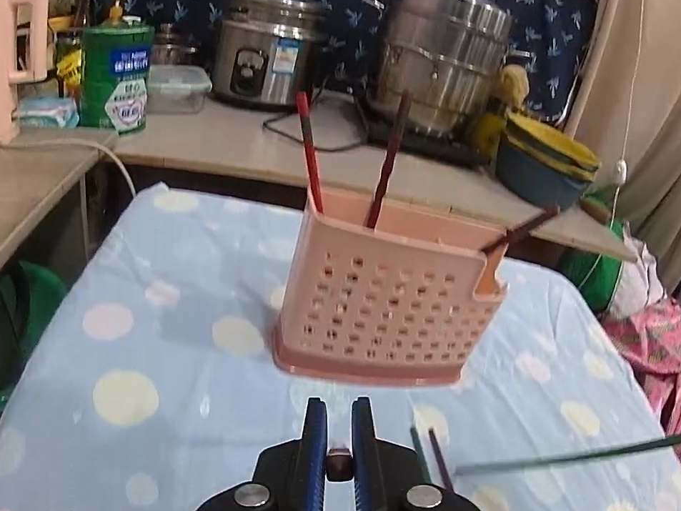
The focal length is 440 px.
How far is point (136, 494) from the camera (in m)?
0.25
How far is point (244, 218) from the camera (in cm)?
55.1
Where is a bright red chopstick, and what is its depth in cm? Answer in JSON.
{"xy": [303, 97], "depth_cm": 30.6}
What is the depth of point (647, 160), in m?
1.11
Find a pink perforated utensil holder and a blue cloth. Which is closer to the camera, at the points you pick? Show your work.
Pink perforated utensil holder: pixel (394, 304), depth ≈ 34.1 cm
Blue cloth: pixel (148, 400), depth ≈ 30.9 cm
Compare the depths: 30.9 < 34.1
Closer: blue cloth
